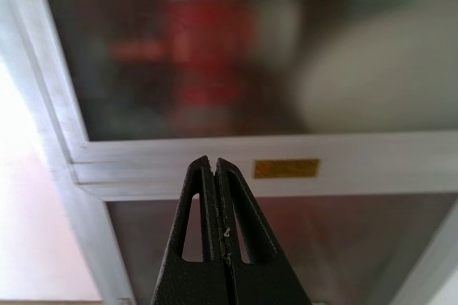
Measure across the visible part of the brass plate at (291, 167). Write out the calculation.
True span: about 9.3 cm
Edge pixels: (253, 169), (318, 167)
Apparent span = sqrt((318 - 253)^2 + (169 - 167)^2) = 65 px
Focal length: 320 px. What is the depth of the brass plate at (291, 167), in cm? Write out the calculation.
Depth = focal length * true span / apparent span = 320 * 9.3 / 65 = 45.8 cm
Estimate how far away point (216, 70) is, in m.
0.370
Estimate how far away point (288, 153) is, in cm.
43.8
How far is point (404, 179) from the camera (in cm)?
46.2
